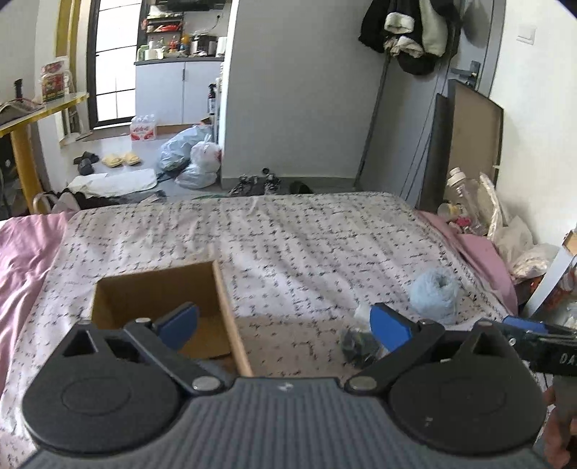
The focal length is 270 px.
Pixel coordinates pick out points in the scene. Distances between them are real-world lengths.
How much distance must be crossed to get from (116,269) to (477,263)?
2.667 feet

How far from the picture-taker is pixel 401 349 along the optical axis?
0.245 ft

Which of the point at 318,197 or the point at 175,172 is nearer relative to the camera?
the point at 318,197

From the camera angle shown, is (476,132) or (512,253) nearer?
(512,253)

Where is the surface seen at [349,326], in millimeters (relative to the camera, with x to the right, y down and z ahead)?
(96, 127, 381)

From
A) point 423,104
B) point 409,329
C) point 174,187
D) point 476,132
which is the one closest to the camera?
point 409,329

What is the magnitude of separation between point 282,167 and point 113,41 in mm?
2546

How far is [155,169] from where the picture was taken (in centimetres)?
159.4

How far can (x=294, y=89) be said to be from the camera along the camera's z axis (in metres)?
1.345

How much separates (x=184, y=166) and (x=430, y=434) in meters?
1.759

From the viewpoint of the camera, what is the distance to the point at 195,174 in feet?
4.980

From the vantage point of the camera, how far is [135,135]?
81.92 inches

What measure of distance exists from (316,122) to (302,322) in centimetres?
141.3

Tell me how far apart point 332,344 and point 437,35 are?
1.345m

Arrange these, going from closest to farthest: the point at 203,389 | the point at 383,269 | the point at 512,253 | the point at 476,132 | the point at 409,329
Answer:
the point at 203,389 < the point at 409,329 < the point at 383,269 < the point at 512,253 < the point at 476,132

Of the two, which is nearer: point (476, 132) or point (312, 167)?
point (476, 132)

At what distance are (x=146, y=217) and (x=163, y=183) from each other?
117.9 cm

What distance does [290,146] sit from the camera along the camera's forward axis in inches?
62.09

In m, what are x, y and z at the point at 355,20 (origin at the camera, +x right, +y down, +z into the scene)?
(0.393, -1.254, 1.100)

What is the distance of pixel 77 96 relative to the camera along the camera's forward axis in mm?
582

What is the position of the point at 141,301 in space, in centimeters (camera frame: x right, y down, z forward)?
(-18.4, 7.7, 30.3)

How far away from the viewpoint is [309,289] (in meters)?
0.432

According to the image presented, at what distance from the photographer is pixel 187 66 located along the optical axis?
1994 millimetres
